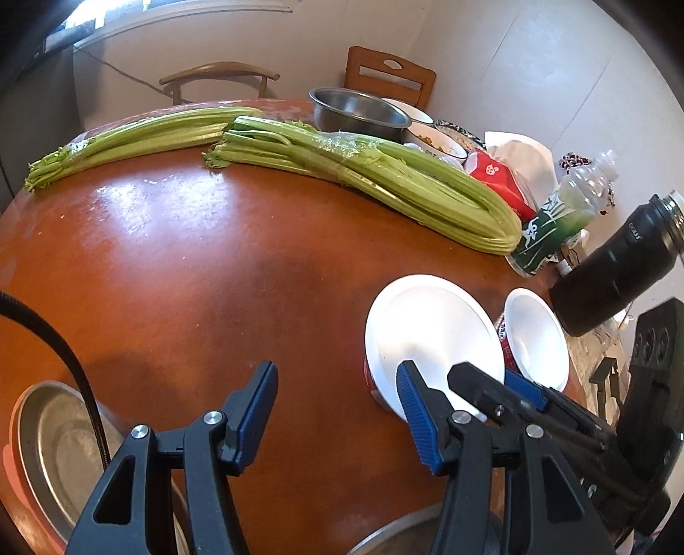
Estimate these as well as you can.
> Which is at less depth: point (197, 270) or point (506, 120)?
Should be point (197, 270).
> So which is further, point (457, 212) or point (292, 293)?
Point (457, 212), by depth.
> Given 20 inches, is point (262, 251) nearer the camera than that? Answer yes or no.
yes
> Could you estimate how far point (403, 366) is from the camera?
Close to 4.4 inches.
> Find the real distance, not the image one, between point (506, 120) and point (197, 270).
Looks like 40.1 inches.
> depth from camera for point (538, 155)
That's 10.3 inches.
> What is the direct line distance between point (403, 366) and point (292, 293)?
Roughly 4.7 inches in a straight line.
